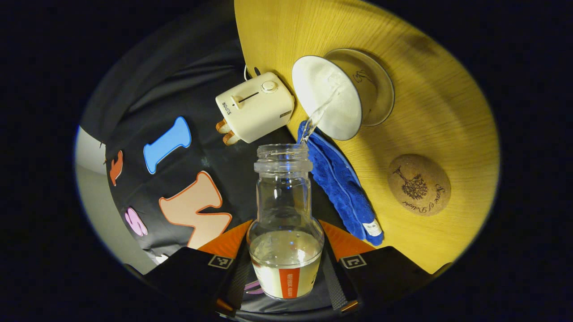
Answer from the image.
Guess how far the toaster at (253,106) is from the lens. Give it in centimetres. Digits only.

26.6

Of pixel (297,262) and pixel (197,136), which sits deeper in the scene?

pixel (197,136)

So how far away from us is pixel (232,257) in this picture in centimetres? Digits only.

6.5

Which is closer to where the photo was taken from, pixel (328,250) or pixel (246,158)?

pixel (328,250)

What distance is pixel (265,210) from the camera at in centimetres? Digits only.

8.9

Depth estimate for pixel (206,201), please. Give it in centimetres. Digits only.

40.8

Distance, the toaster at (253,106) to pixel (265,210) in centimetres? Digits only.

24.9

